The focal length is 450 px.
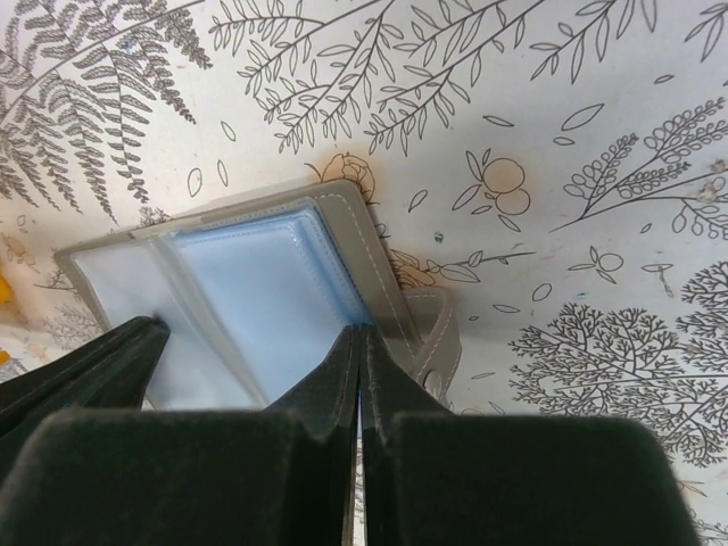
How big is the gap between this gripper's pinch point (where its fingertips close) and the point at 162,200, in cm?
8.7

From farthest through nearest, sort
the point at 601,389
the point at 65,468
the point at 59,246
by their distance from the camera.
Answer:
the point at 59,246 → the point at 601,389 → the point at 65,468

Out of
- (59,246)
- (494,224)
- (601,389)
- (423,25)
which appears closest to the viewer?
(423,25)

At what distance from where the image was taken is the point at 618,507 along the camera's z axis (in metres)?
0.030

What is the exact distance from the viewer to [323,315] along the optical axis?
155mm

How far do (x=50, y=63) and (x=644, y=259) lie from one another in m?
0.187

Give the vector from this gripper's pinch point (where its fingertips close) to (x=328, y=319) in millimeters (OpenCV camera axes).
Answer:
(-11, -5, 6)

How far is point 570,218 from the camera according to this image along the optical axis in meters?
0.114

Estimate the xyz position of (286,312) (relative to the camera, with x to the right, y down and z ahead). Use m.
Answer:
(-0.028, 0.013, 0.162)

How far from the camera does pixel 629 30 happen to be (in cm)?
8.8

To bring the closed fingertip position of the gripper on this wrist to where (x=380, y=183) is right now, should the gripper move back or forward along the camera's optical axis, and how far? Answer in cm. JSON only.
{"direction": "back", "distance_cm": 2.2}

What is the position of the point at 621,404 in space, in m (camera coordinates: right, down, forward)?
(0.083, 0.041, 0.143)

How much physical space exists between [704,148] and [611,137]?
19 mm

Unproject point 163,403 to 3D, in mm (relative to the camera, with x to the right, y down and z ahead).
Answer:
(-116, 72, 255)

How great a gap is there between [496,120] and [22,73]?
0.513ft

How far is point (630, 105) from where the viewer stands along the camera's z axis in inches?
3.75

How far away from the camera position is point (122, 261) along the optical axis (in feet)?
0.620

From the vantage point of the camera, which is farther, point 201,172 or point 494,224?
point 201,172

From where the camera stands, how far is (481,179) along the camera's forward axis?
0.116 meters

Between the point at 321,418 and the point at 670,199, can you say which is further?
the point at 670,199

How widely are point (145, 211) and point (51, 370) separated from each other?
0.070 m

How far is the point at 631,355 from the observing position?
0.431ft

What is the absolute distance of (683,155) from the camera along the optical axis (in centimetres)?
9.7

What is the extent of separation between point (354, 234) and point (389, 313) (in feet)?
0.099

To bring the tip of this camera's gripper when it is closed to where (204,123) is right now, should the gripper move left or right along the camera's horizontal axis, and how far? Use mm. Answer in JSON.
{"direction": "left", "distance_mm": 48}

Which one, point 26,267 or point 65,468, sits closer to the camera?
point 65,468

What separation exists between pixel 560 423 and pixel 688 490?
0.169m
